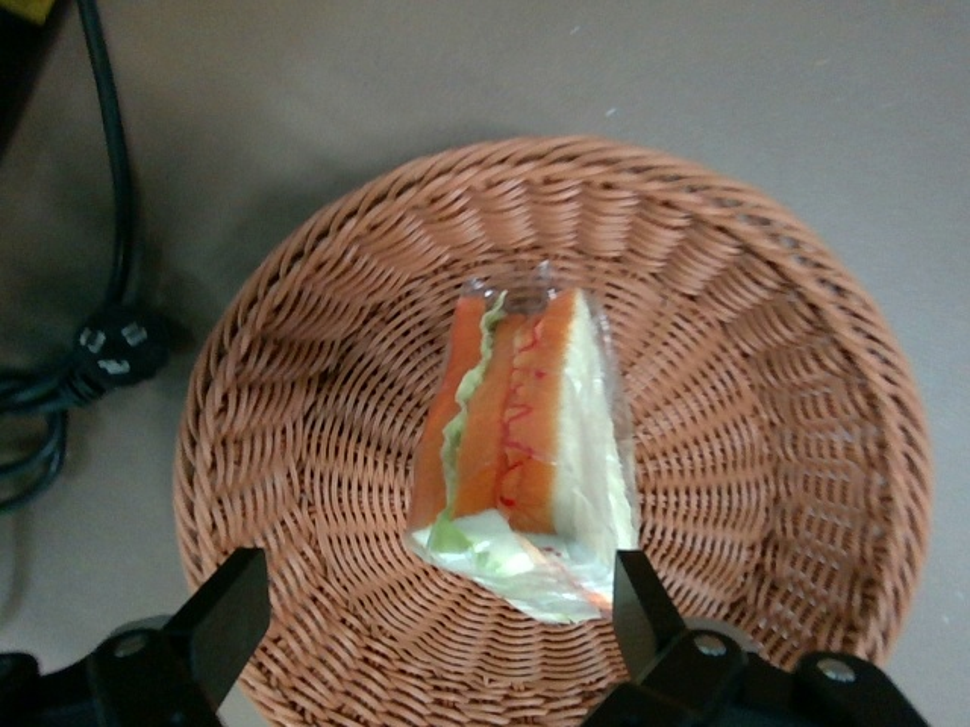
Give the coordinates of the sandwich relative to where the fingertips meet when the gripper is closed, in inches, camera axes x right, y down, z forward.
Answer:
[0.8, -1.3, -0.1]
